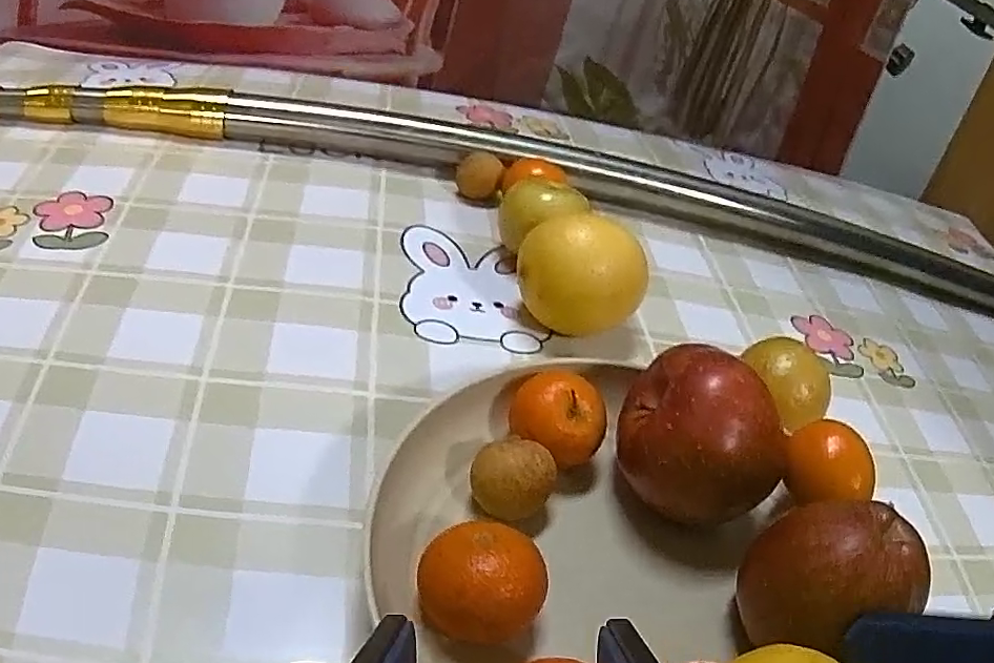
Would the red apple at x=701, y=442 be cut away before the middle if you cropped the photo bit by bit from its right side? yes
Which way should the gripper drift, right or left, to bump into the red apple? right
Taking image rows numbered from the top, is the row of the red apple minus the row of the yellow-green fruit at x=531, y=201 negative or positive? positive
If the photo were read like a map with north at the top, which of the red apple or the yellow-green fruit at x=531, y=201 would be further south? the red apple
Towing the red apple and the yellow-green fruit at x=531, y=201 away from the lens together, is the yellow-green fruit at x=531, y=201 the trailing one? no
